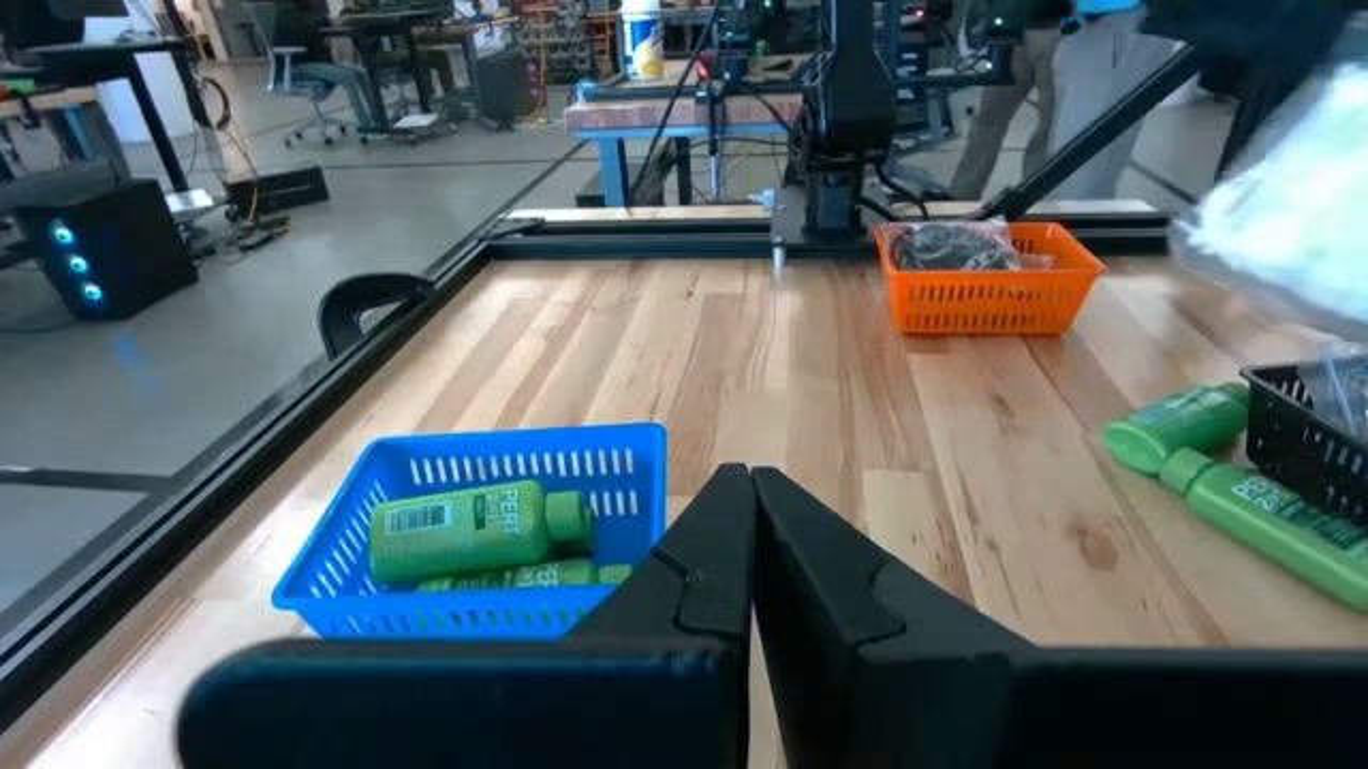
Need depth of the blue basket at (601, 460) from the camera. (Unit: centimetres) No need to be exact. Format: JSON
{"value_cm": 36}
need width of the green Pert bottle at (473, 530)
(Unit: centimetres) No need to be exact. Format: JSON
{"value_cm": 4}
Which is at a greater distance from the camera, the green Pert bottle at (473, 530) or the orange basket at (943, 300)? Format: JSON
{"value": "orange basket"}
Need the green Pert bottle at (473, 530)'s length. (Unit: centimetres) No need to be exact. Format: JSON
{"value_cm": 10}
